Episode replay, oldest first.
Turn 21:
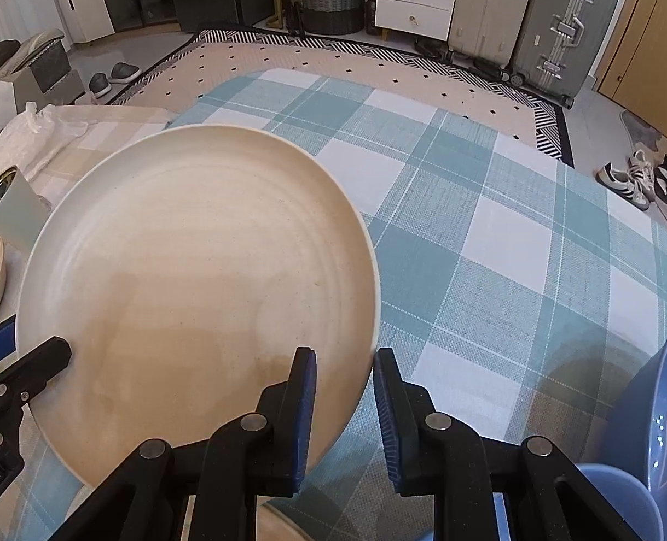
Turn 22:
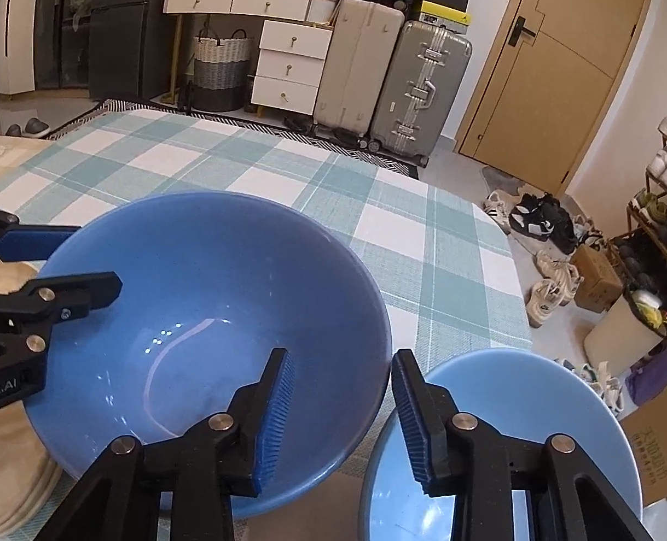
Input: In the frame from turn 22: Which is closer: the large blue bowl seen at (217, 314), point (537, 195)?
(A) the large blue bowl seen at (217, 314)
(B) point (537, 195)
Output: (A)
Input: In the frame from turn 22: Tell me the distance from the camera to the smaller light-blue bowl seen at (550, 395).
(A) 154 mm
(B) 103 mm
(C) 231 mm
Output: (A)
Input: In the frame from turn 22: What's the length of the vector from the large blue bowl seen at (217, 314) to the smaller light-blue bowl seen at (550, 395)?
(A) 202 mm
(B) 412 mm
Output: (A)
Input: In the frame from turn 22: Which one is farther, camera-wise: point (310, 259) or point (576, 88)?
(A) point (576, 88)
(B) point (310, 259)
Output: (A)
